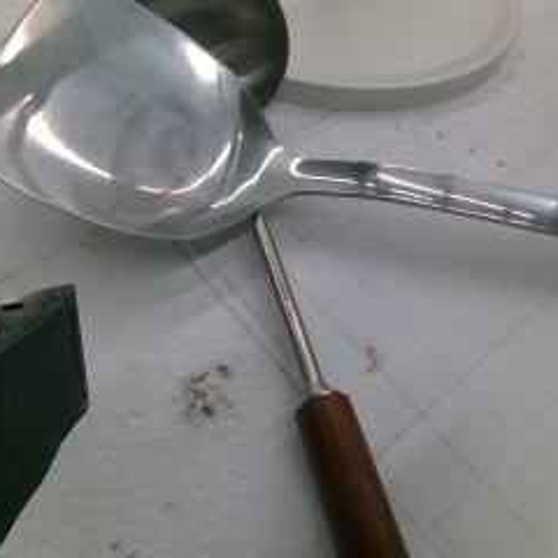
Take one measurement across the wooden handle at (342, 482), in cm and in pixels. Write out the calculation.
Real size ≈ 1.5 cm
Opposite edges: (319, 491), (374, 471)
Apparent size = √((374 - 319)² + (491 - 471)²) = 59 px
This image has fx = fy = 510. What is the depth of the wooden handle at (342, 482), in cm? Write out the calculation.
Distance from the camera = focal length · real size / apparent size = 510 · 1.5 / 59 = 13.0 cm
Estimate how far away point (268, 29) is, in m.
0.210
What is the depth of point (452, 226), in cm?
20.4
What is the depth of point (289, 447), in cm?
15.1
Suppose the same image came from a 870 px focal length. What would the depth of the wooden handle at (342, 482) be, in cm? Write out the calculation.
Distance from the camera = focal length · real size / apparent size = 870 · 1.5 / 59 = 22.1 cm
